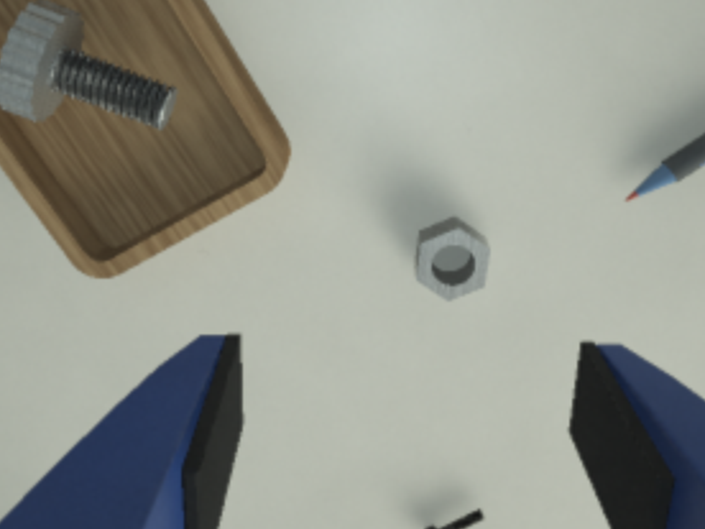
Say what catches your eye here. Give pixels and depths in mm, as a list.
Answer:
- nut [458,277]: 292 mm
- bolt [57,65]: 243 mm

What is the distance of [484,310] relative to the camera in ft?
0.999

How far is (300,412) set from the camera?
0.325m

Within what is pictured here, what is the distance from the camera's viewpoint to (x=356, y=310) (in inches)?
12.04

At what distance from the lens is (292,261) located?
11.75 inches

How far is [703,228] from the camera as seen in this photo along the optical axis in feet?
0.948

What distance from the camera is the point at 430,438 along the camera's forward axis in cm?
32.8

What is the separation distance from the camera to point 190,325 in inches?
12.22

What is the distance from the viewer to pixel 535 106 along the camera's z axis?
0.272 metres
